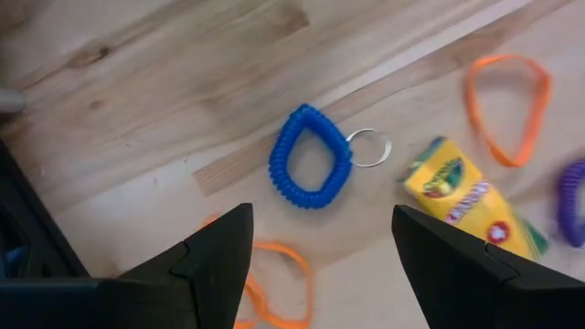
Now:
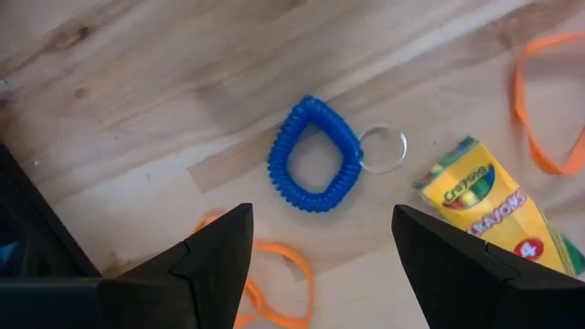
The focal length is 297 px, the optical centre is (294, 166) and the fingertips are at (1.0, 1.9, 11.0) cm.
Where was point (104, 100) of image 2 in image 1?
[118, 111]
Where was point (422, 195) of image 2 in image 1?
[405, 187]
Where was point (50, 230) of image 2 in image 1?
[52, 239]
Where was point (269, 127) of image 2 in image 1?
[269, 133]
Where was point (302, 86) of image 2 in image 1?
[297, 97]
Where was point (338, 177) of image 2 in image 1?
[332, 175]
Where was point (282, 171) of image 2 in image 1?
[282, 171]
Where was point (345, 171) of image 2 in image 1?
[338, 169]
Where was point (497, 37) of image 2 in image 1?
[452, 58]
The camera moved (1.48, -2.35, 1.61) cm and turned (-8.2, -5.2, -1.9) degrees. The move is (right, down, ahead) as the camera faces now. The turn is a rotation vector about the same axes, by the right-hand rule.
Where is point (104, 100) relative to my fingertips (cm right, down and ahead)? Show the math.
In image 1: (118, 111)
Lens distortion: small
Without the rotation = (118, 111) rotated by (8.2, 5.2, 1.9) degrees = (149, 64)
Parallax in x = 149 - 104 = 45 px
Pixels from centre = 149 - 294 = -145 px
Depth = (focal length × move right - pixels from centre × move ahead) / parallax = (297 × 1.48 - (-145) × 1.61) / 45 = (439.56 - (-233.45)) / 45 = 673.01 / 45 = 15.0 cm
Right of the camera = (x - centre x) × depth / focal length = (104 - 294) × 15.0 / 297 = -9.6 cm
Down from the camera = (y - centre y) × depth / focal length = (100 - 166) × 15.0 / 297 = -3.3 cm
From the fingertips = (right, down, depth) - fingertips = (-9.6, -3.3, 15.0) - (1.0, 1.9, 11.0) = (-10.6, -5.2, 4.0) cm
Between the fingers? no
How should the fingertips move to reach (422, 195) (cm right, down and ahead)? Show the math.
In image 1: (405, 187)
Lens distortion: small
Without the rotation = (405, 187) rotated by (8.2, 5.2, 1.9) degrees = (437, 149)
Parallax in y = 149 - 195 = -46 px
Pixels from centre = 149 - 166 = -17 px
Depth = (focal length × move down - pixels from centre × move ahead) / parallax = (297 × (-2.35) - (-17) × 1.61) / (-46) = (-697.95 - (-27.37)) / (-46) = -670.58 / (-46) = 14.6 cm
Right of the camera = (x - centre x) × depth / focal length = (422 - 294) × 14.6 / 297 = 6.3 cm
Down from the camera = (y - centre y) × depth / focal length = (195 - 166) × 14.6 / 297 = 1.4 cm
From the fingertips = (right, down, depth) - fingertips = (6.3, 1.4, 14.6) - (1.0, 1.9, 11.0) = (5.3, -0.5, 3.6) cm
Between the fingers? no
